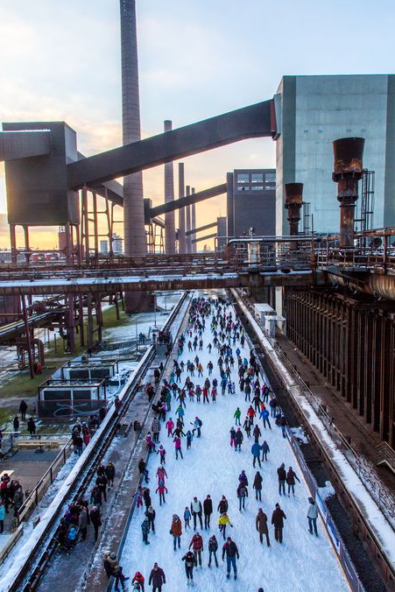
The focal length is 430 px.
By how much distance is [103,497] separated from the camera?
13371 millimetres

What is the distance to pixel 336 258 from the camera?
20.7 meters

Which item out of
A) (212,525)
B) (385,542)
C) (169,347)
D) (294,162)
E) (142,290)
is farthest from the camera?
(294,162)

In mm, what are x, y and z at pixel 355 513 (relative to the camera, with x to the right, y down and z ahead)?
(4151, 5727, 11304)

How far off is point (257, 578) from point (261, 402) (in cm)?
1048

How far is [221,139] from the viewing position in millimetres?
33717

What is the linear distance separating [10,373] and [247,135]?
26.5m

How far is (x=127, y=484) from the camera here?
14108 mm

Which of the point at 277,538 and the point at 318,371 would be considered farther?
the point at 318,371

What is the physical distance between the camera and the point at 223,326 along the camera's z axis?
39.8 m

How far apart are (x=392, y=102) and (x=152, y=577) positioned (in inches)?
1625

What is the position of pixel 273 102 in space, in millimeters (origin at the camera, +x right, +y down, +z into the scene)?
(6432, -16373, 35783)

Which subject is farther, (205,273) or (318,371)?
(318,371)

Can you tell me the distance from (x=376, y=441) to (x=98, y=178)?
26338 millimetres

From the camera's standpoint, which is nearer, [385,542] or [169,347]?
[385,542]

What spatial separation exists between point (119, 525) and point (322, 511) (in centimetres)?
564

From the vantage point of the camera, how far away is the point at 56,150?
1214 inches

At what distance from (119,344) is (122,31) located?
32.5m

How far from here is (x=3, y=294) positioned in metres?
17.2

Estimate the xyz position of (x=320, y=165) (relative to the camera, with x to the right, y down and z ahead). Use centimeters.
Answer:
(1121, -1181, 3853)

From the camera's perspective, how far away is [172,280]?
649 inches

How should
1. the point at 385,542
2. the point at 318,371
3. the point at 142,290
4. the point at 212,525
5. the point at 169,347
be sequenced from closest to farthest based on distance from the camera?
the point at 385,542 → the point at 212,525 → the point at 142,290 → the point at 318,371 → the point at 169,347

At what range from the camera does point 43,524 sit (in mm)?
11929
